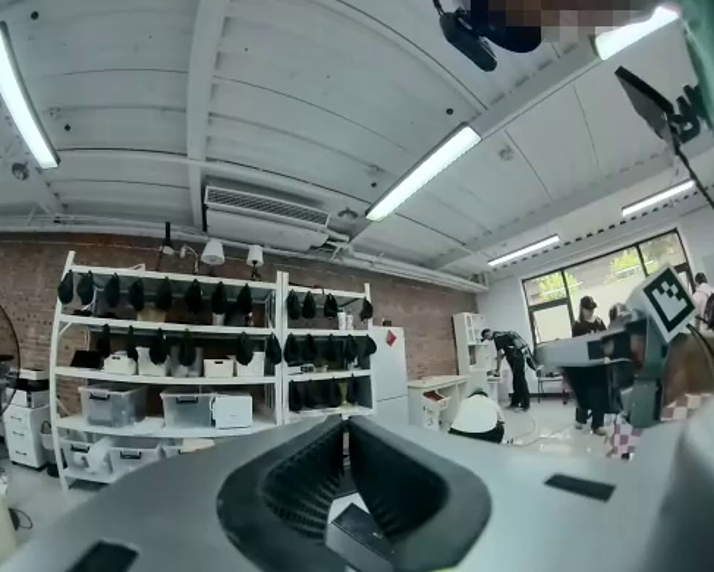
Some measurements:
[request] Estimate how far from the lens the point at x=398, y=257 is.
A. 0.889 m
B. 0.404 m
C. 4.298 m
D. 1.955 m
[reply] C
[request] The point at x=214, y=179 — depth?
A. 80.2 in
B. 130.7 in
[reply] A
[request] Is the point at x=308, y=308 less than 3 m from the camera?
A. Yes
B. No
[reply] A
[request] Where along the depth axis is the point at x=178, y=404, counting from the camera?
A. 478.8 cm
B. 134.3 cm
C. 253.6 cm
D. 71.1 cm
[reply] B
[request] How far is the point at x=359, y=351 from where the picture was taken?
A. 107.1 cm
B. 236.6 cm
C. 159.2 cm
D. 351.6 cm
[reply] B
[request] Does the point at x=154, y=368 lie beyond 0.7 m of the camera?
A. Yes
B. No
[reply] A
